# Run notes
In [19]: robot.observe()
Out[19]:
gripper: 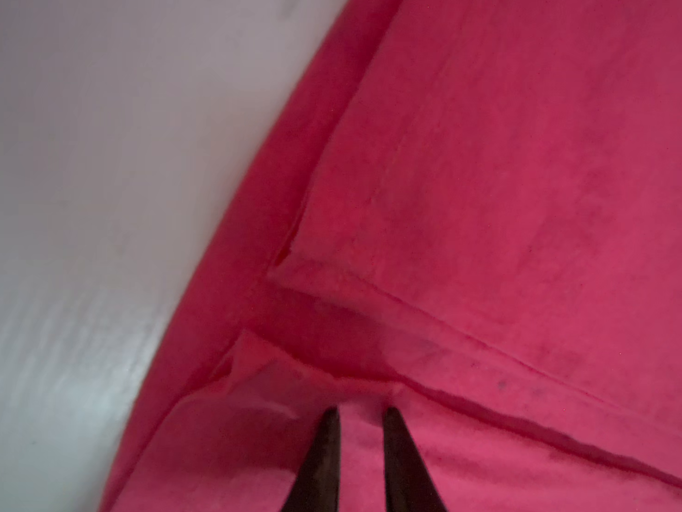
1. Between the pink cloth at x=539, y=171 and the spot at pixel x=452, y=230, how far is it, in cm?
Roughly 3.0 centimeters
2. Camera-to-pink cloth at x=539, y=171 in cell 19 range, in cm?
Roughly 8.4 centimeters
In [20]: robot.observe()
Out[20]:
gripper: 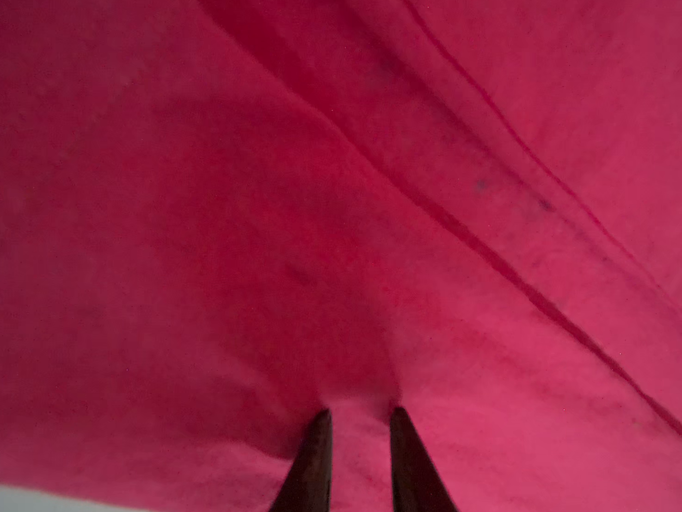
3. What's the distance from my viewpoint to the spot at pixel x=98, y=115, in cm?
Roughly 6.7 centimeters
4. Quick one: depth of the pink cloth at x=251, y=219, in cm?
Roughly 7.8 centimeters
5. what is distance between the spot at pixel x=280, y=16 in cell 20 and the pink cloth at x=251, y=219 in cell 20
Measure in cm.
Roughly 4.1 centimeters
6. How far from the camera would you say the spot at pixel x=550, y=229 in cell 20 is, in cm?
Roughly 8.3 centimeters
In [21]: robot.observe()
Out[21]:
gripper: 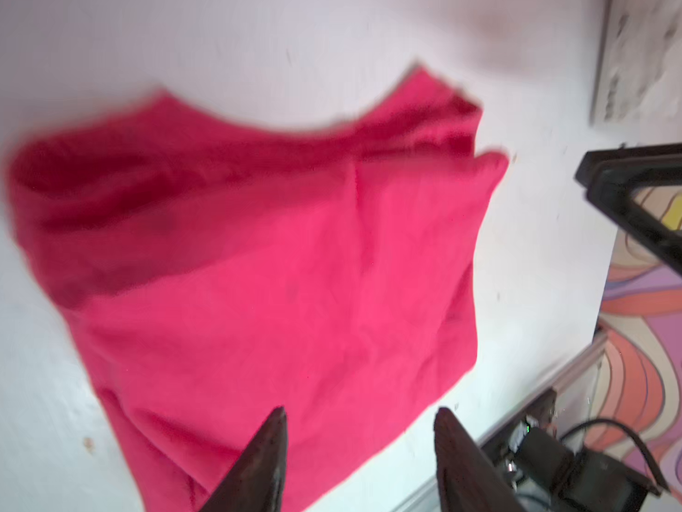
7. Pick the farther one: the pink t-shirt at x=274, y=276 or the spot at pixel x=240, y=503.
The pink t-shirt at x=274, y=276
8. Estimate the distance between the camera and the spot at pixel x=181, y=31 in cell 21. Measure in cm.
Roughly 13.8 centimeters
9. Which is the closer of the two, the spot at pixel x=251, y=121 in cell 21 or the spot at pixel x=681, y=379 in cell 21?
The spot at pixel x=251, y=121 in cell 21
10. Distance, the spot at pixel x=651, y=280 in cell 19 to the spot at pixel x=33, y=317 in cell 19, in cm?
Roughly 18.1 centimeters
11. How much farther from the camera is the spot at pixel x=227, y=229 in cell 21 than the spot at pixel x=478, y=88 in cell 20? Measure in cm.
7.2 centimeters
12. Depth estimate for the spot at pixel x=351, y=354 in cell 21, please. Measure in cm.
Roughly 20.0 centimeters
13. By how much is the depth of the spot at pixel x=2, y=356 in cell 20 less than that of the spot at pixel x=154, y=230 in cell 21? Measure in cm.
5.2 centimeters
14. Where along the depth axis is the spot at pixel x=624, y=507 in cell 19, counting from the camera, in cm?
Roughly 13.1 centimeters
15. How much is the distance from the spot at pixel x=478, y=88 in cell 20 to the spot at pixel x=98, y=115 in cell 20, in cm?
Roughly 8.2 centimeters
